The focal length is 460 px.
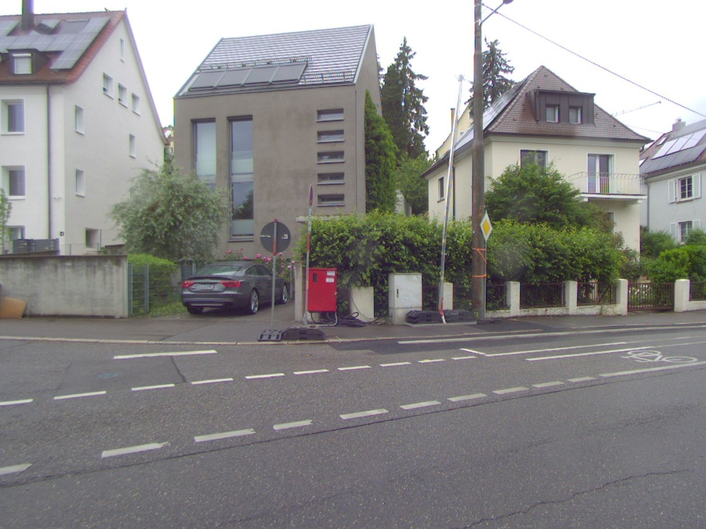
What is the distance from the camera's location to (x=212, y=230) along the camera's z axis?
1573 centimetres

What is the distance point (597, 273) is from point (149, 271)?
45.6ft

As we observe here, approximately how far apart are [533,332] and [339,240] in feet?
16.3

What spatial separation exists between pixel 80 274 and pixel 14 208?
14348 mm

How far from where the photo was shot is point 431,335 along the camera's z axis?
923 centimetres

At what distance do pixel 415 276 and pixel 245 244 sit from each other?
9.74 m

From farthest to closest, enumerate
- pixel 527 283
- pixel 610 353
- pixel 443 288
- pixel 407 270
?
pixel 527 283 → pixel 443 288 → pixel 407 270 → pixel 610 353

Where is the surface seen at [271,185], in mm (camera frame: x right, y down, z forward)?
(-3303, -3094, 18986)

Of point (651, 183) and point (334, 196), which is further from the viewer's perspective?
point (651, 183)

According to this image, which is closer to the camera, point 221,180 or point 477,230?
point 477,230

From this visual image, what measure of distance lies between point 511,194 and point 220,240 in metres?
12.1

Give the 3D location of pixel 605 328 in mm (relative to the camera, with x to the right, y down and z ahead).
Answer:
(6180, 1509, 11121)

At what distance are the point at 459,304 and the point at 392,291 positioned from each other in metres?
2.39

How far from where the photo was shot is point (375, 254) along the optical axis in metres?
11.7

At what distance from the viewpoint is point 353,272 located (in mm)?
11400

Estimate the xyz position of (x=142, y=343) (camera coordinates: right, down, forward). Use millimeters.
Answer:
(-3622, 1308, 8095)

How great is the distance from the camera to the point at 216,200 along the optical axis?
53.2 ft

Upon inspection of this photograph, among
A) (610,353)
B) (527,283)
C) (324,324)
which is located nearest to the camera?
(610,353)

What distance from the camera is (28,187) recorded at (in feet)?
73.5

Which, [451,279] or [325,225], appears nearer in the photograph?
[325,225]

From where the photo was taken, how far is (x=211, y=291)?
1180cm

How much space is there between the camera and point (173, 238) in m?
15.3

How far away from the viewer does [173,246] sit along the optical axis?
1558 centimetres
